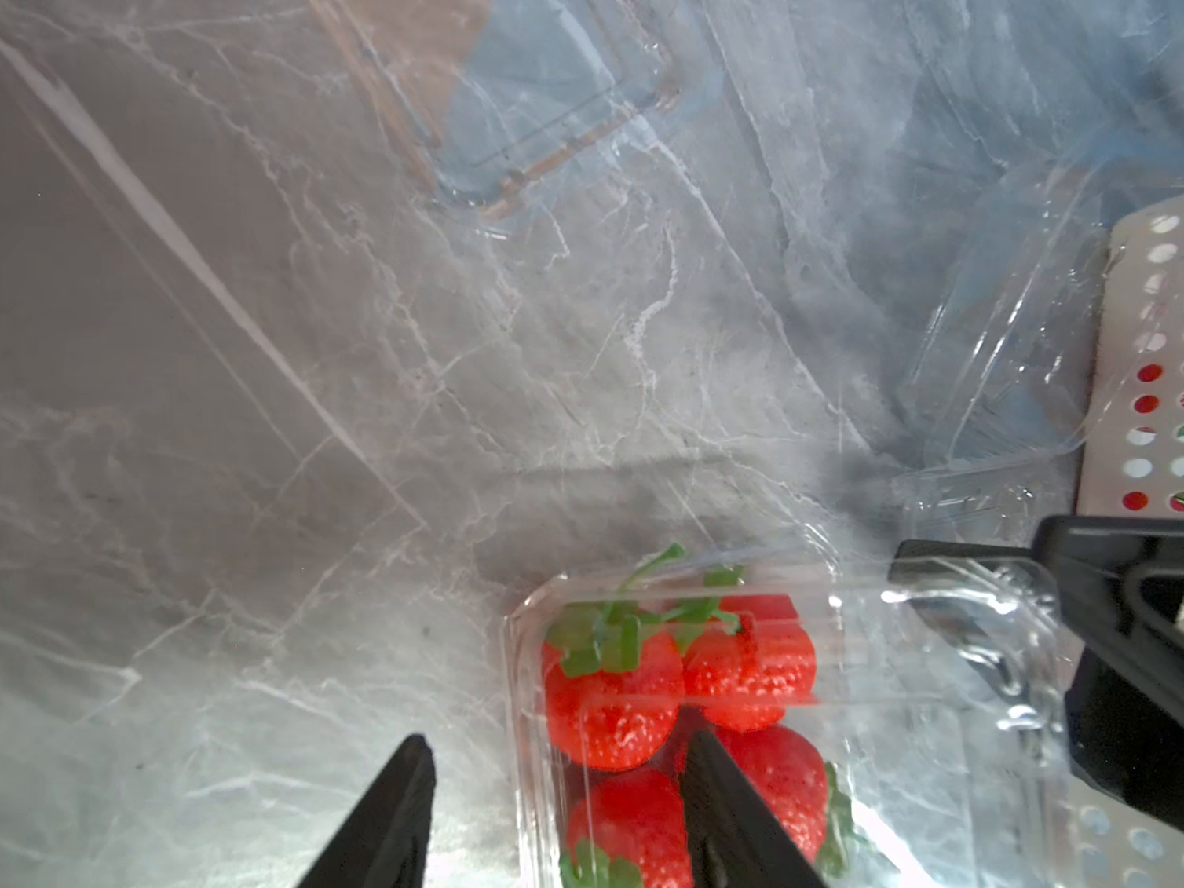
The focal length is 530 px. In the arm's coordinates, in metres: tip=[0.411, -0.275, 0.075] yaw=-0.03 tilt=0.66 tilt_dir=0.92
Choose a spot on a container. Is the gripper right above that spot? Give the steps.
Container: pixel (513, 89)
Spot straight below the gripper: (480, 666)
Gap right in the picture ≈ 0.007 m
Gap up in the picture ≈ 0.157 m
Picture right, in the arm's axes = (cos(yaw), sin(yaw)) = (cos(-0.03), sin(-0.03)) = (1.000, -0.030)
Picture up, in the arm's axes = (-sin(yaw), cos(yaw)) = (0.030, 1.000)
Move = gap right · picture right + gap up · picture up = 0.007 · (1.000, -0.030) + 0.157 · (0.030, 1.000) = (0.012, 0.157) m
Goal = tip + move = (0.411, -0.275) + (0.012, 0.157) = (0.423, -0.118) m
Distance to move = √(0.012² + 0.157²) = 0.157 m
Lined up (within 0.02 m)? 0.157 ≥ 0.02, so no
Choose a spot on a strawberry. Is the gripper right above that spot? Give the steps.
Strawberry: pixel (628, 835)
Spot straight below the gripper: (480, 666)
Gap right in the picture ≈ 0.028 m
Gap up in the picture ≈ -0.033 m
Picture right, in the arm's axes = (cos(yaw), sin(yaw)) = (cos(-0.03), sin(-0.03)) = (1.000, -0.030)
Picture up, in the arm's axes = (-sin(yaw), cos(yaw)) = (0.030, 1.000)
Move = gap right · picture right + gap up · picture up = 0.028 · (1.000, -0.030) + (-0.033) · (0.030, 1.000) = (0.027, -0.034) m
Goal = tip + move = (0.411, -0.275) + (0.027, -0.034) = (0.438, -0.309) m
Distance to move = √(0.027² + (-0.034)²) = 0.043 m
Lined up (within 0.02 m)? 0.043 ≥ 0.02, so no
